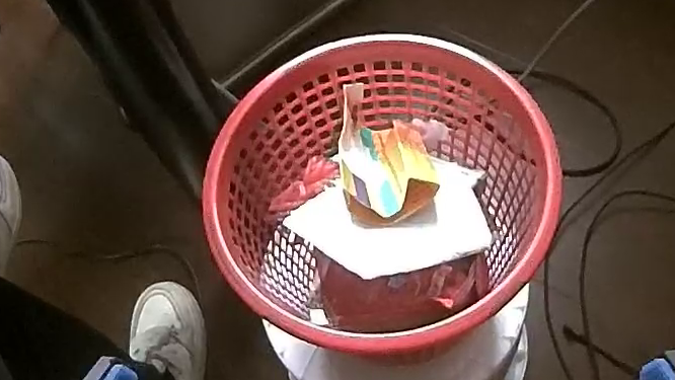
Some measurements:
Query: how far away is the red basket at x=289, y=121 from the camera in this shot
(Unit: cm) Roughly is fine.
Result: The depth is 42cm.
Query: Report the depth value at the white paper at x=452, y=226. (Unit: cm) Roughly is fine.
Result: About 38cm from the camera.
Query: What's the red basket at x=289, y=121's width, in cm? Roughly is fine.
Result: 21cm
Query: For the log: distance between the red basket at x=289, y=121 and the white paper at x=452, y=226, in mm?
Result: Roughly 135mm in a straight line.
